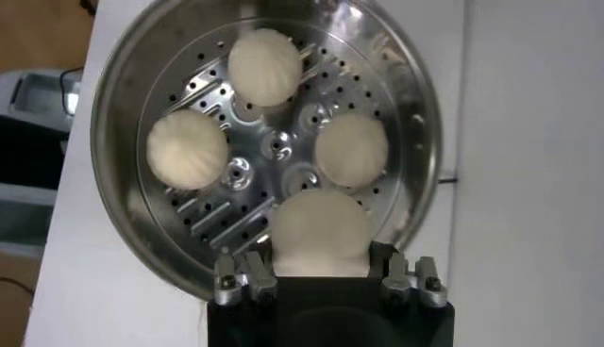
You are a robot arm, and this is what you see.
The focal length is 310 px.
- How far from the camera would you say the spot at pixel (x=45, y=134) is?
- ~82.4 cm.
- checking depth order, the spot at pixel (x=388, y=48) or the spot at pixel (x=468, y=263) nearer the camera?
- The spot at pixel (x=388, y=48).
- What's the straight distance from the spot at pixel (x=388, y=48) over to the spot at pixel (x=60, y=60)?
- ~140.1 cm.
- What distance separates the spot at pixel (x=87, y=298) from the camera?
- ~43.0 cm.
- hey which is further back, the spot at pixel (x=505, y=177) or the spot at pixel (x=60, y=60)
- The spot at pixel (x=60, y=60).
- Camera-to-spot at pixel (x=311, y=308) range?
- ~13.7 cm.
